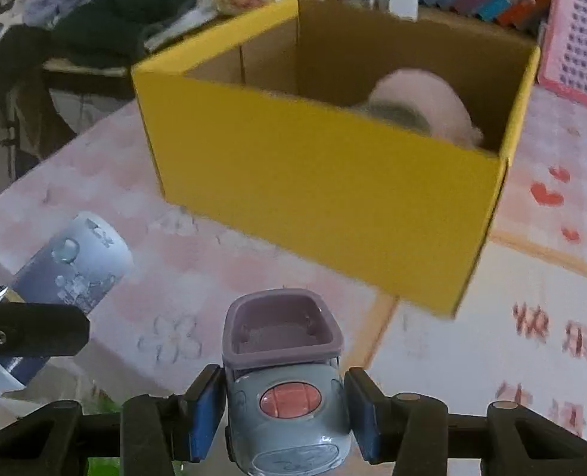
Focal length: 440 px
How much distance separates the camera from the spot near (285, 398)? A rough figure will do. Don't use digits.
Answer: One hundred fifteen millimetres
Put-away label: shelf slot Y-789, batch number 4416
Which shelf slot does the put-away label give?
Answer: Slot Y-789
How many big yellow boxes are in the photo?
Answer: Just one
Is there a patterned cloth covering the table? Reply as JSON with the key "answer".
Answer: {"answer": "yes"}
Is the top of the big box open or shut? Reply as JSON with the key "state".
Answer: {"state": "open"}
